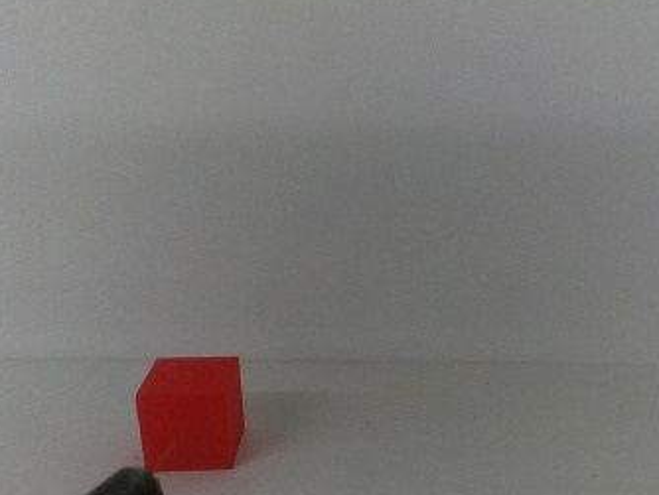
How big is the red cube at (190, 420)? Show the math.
Physical span ≈ 6.6 cm
Opposite edges: (190, 357), (190, 470)
Apparent span = 470 - 357 = 113 px
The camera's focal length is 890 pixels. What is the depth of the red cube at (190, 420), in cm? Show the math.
Distance from the camera = focal length * physical span / apparent span = 890 * 6.6 / 113 = 52.0 cm
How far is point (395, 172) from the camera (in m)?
0.61
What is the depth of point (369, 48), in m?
0.58
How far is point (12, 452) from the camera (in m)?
0.52
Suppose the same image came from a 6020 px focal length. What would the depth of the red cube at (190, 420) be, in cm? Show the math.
Distance from the camera = focal length * physical span / apparent span = 6020 * 6.6 / 113 = 351.6 cm
